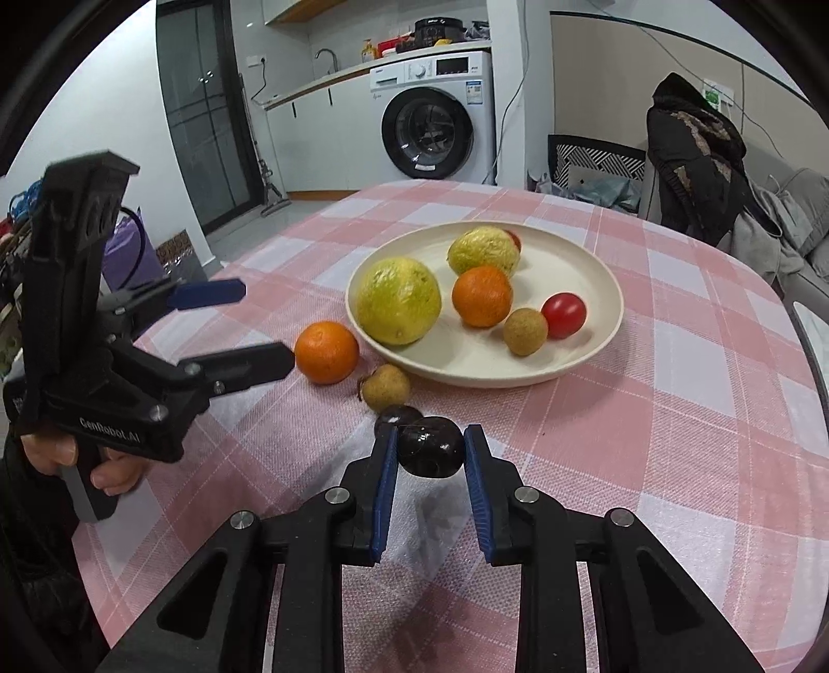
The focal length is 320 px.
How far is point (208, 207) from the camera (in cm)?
174.8
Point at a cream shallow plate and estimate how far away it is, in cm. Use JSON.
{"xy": [570, 349], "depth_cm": 18.7}
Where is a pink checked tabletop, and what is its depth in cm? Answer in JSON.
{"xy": [648, 440], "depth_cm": 14.0}
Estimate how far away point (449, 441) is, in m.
0.113
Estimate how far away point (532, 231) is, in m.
0.266
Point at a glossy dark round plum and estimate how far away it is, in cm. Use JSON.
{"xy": [430, 453], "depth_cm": 11.2}
